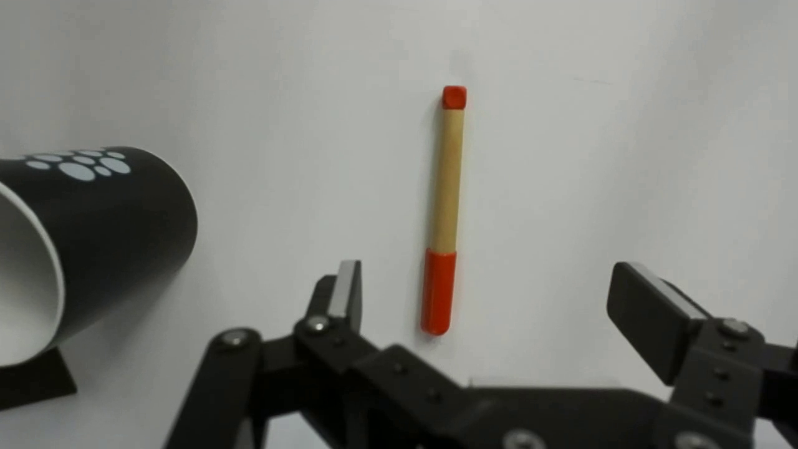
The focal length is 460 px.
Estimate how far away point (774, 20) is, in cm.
22.4
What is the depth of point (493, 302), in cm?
27.1
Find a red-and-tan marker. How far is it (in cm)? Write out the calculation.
Location: (449, 199)
Edge pixels: (433, 335), (456, 86)
Size in pixels = √((456 - 433)² + (335 - 86)²) = 250 px
Real size ≈ 13.8 cm
Distance = focal length · real size / size in pixels = 460 · 13.8 / 250 = 25.4 cm
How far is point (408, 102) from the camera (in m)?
0.251
